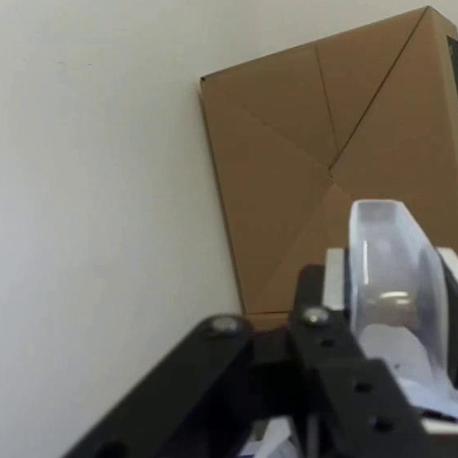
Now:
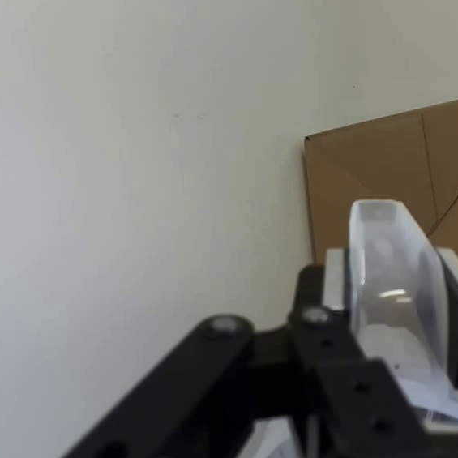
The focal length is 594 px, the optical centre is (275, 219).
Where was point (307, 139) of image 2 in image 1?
[203, 79]
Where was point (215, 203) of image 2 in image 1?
[113, 154]
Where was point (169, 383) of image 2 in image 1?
on the gripper
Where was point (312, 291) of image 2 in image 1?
on the gripper
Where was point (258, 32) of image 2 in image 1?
out of view
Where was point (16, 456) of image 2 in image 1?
out of view
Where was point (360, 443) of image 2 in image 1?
on the gripper
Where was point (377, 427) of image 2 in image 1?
on the gripper
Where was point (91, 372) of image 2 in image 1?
[3, 345]
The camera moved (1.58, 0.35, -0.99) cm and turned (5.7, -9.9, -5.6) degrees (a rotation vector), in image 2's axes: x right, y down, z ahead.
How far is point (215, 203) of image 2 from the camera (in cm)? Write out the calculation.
In image 1: (113, 154)
Lens distortion: small
Without the rotation = (113, 154) rotated by (-5.7, 9.9, 5.6) degrees = (224, 204)
Disparity in x = 224 − 215 = 9 px, too small to triangulate
Estimated depth ≈ 91.3 cm
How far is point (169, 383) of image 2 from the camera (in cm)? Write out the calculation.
In image 1: it moves with the camera, so can't triangulate
Estimated depth ≈ 10.4 cm
